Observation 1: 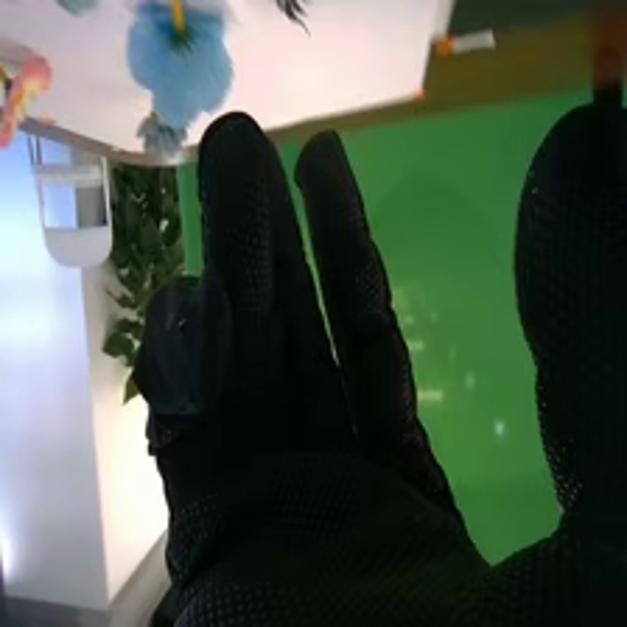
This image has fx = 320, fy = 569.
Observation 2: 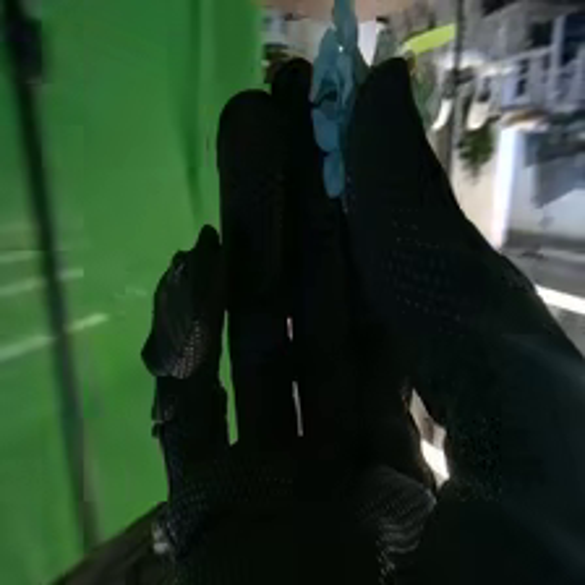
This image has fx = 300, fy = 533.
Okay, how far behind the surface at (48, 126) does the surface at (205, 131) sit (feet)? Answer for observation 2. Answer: about 1.2 feet
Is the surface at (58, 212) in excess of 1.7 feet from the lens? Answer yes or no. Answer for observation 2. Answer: yes
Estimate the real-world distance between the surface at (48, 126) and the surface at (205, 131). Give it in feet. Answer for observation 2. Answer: about 1.8 feet
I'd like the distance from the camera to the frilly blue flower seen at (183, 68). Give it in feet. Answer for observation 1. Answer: about 0.5 feet
